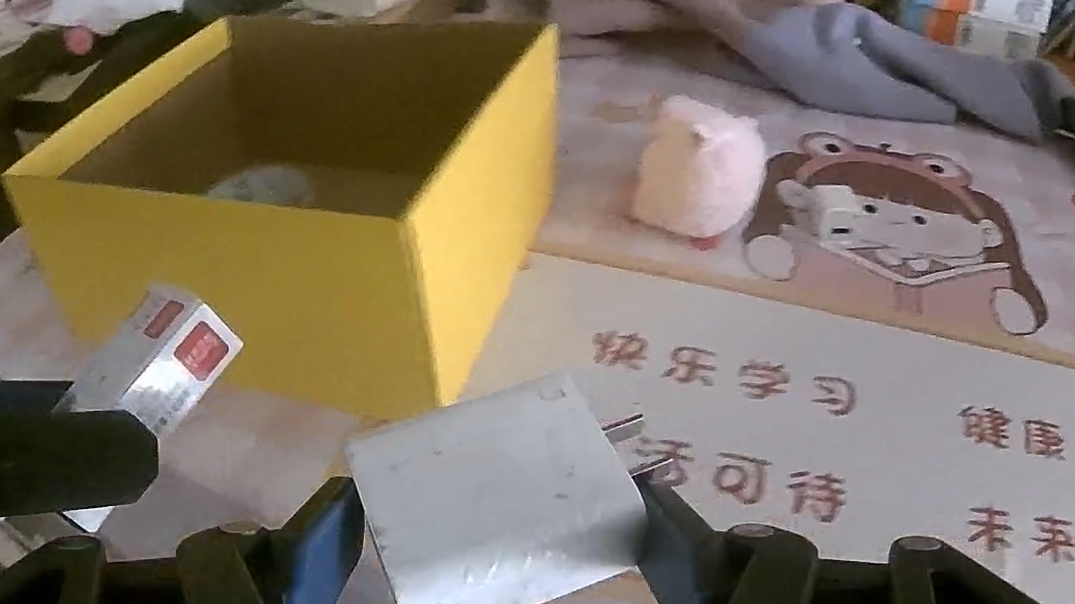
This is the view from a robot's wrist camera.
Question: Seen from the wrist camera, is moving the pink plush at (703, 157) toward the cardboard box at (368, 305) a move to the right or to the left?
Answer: Left.

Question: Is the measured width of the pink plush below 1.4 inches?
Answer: Nope.

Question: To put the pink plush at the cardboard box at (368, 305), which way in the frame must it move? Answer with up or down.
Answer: Down.

